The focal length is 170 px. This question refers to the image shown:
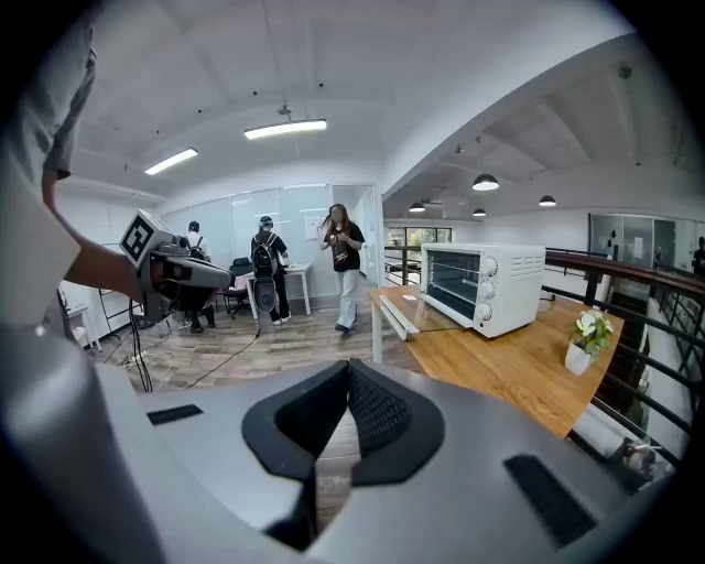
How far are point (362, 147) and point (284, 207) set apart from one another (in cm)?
214.5

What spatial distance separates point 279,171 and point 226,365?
3.551 meters

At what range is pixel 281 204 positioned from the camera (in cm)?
314.2

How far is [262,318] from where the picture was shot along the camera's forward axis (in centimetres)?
260.6

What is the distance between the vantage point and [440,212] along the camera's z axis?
5.153 metres

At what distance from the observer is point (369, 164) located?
313.3 centimetres

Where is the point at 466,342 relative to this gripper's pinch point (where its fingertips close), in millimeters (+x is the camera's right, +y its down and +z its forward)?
(344, 122, 311)

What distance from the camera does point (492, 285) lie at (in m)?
0.360

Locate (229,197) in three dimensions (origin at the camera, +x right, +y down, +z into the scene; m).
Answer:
(-2.668, -1.854, 2.906)

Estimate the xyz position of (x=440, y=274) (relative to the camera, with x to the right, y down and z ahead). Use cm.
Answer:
(42.2, -3.7, 74.2)

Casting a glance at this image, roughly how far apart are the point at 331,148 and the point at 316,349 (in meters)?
3.783

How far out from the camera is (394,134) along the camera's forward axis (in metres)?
2.382

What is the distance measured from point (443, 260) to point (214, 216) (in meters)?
4.355

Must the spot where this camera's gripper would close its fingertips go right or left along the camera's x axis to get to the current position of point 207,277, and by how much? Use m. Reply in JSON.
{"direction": "left", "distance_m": 0.198}

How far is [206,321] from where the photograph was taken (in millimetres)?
2470

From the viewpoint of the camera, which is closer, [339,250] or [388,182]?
[339,250]

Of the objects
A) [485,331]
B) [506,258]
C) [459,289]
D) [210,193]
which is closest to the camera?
[506,258]

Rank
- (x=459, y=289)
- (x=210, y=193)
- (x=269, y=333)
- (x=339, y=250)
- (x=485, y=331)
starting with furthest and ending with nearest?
(x=210, y=193) → (x=269, y=333) → (x=339, y=250) → (x=459, y=289) → (x=485, y=331)

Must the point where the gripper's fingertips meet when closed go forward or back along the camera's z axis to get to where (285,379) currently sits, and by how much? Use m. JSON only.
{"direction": "back", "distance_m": 0.030}

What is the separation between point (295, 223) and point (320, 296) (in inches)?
65.51

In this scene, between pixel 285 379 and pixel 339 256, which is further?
pixel 339 256

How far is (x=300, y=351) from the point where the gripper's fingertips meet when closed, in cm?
182.9

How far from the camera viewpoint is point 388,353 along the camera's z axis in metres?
1.536

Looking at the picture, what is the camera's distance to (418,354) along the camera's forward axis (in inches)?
16.04

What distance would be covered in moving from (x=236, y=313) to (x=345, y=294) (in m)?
2.411

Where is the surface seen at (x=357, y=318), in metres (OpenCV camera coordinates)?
(0.078, 0.533, 2.401)

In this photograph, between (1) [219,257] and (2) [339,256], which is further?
(1) [219,257]
